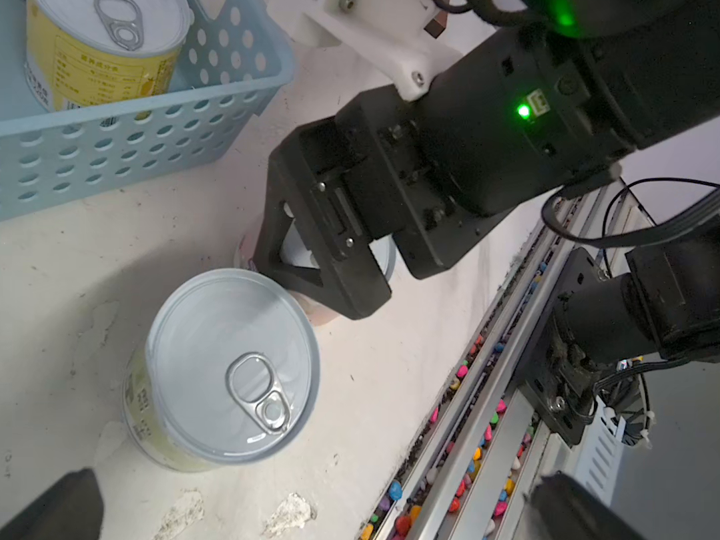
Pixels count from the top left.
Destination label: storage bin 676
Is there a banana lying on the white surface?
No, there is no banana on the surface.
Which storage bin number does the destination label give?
The label gives storage bin 676.
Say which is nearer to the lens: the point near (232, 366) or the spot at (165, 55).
The point near (232, 366) is the nearer one.
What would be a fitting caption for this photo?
A black robot arm reaches over a white surface beside some cans and a plastic basket.
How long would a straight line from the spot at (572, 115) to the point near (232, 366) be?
About 14.7 cm.
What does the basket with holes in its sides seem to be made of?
It seems to be made of plastic.
